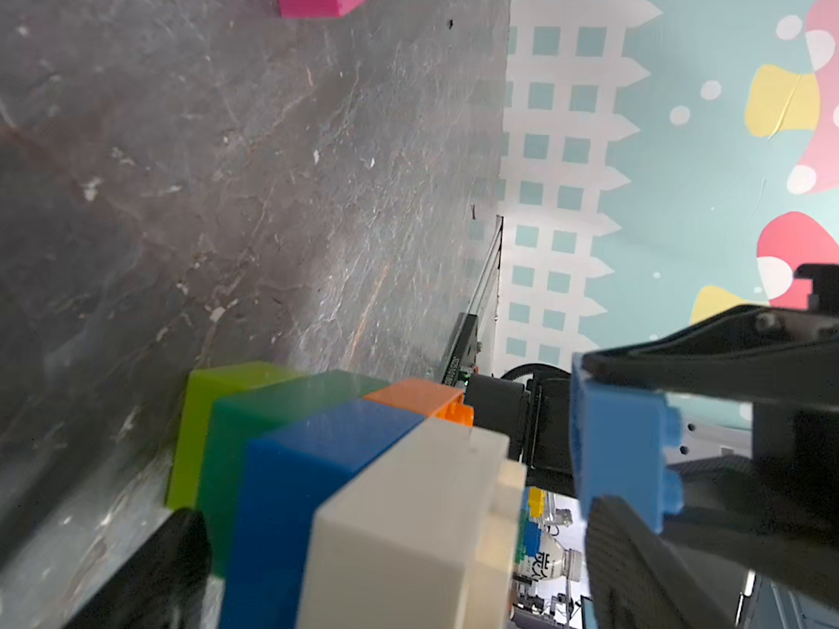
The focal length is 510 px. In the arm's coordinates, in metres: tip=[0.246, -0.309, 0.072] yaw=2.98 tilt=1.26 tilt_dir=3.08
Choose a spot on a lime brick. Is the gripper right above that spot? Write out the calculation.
Lime brick: at (199, 431)
Going straight down, the gripper lands at: (215, 485)
Error right in the image ≈ 0.013 m (as if seen from straight overhead; perspective puts the point's pixel left of the landing spot)
Error up in the image ≈ -0.001 m
Image right, in the arm's axes = (cos(yaw), sin(yaw)) = (cos(2.98), sin(2.98)) = (-0.987, 0.161)
Image up, in the arm's axes = (-sin(yaw), cos(yaw)) = (-0.161, -0.987)
Move = error right × image right + error up × image up = 0.013 × (-0.987, 0.161) + (-0.001) × (-0.161, -0.987) = (-0.013, 0.003) m
Target = tip + move = (0.246, -0.309) + (-0.013, 0.003) = (0.233, -0.306) m
Distance to move = √((-0.013)² + 0.003²) = 0.013 m
Lined up (within 0.02 m)? 0.013 < 0.02, so yes
